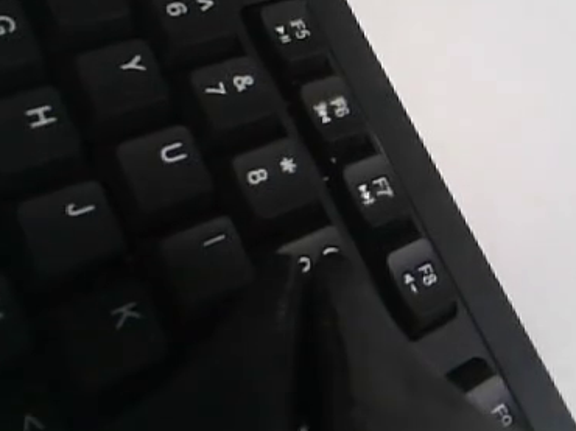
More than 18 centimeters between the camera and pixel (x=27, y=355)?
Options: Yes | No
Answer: No
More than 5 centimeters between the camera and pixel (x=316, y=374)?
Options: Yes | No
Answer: Yes
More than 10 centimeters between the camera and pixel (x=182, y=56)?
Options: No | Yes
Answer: Yes
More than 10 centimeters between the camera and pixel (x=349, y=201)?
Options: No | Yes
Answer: Yes
